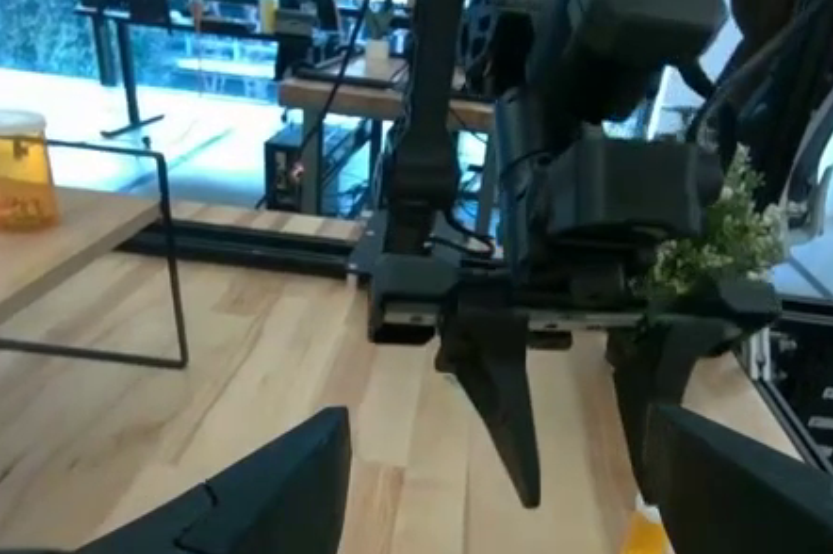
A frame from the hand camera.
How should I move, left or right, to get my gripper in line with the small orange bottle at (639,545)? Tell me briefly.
The answer is right.
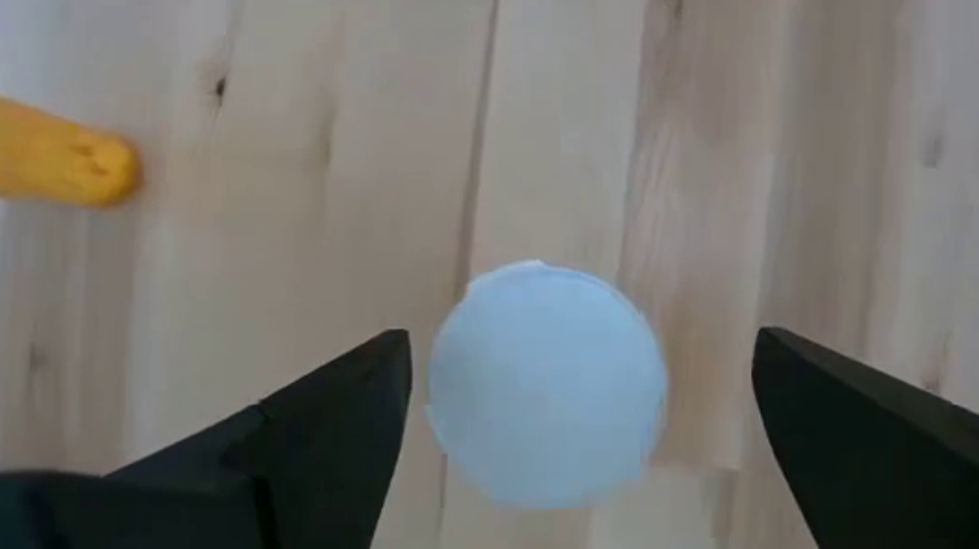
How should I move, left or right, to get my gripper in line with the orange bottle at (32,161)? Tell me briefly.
The answer is left.
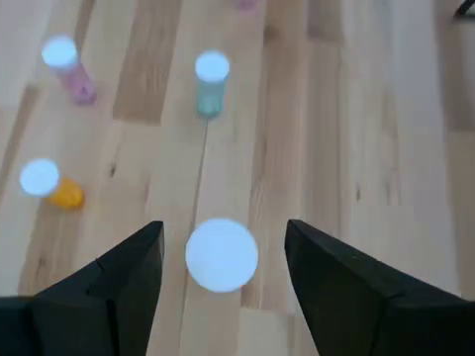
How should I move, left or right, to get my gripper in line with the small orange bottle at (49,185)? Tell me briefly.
The answer is left.
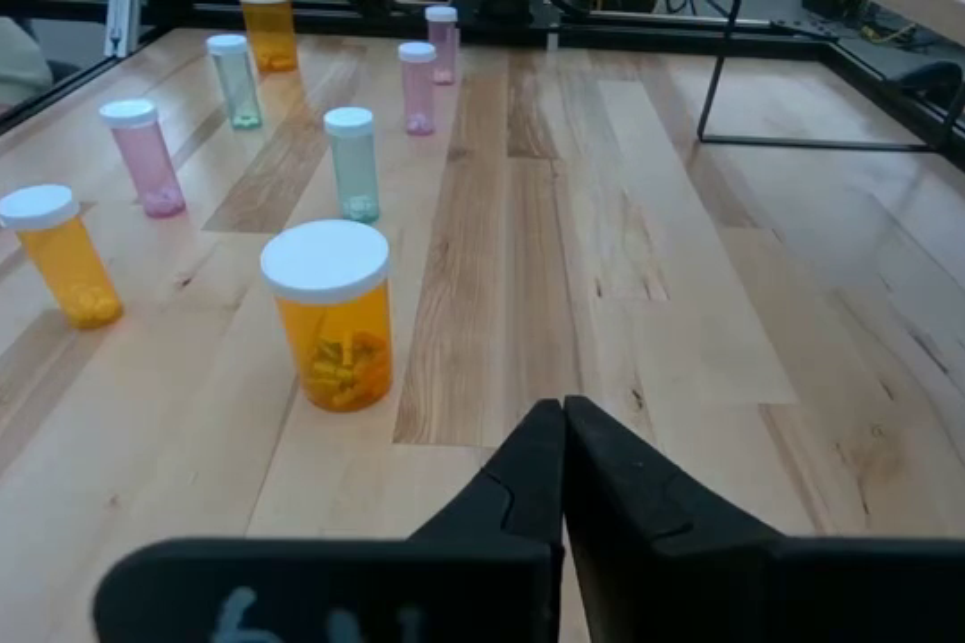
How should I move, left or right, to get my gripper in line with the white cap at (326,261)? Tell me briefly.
The answer is left.
